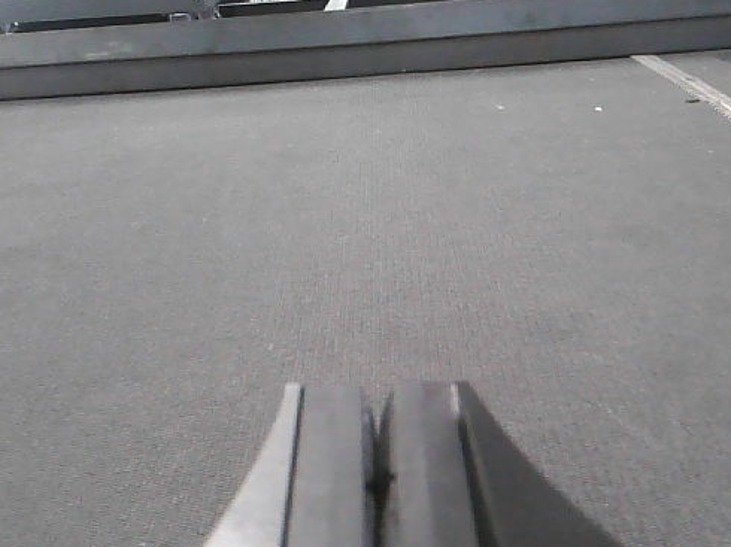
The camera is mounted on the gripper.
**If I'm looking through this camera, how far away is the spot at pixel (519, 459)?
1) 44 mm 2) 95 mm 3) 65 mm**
2) 95 mm

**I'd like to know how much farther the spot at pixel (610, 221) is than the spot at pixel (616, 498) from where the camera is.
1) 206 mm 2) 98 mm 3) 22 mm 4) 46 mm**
1) 206 mm

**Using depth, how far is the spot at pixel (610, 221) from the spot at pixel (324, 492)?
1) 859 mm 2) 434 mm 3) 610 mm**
2) 434 mm

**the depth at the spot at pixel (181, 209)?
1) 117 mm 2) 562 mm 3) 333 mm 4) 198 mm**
2) 562 mm

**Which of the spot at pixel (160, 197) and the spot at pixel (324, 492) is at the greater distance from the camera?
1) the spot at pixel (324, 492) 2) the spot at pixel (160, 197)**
2) the spot at pixel (160, 197)

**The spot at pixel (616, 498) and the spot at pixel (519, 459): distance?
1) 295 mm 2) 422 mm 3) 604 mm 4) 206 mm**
4) 206 mm

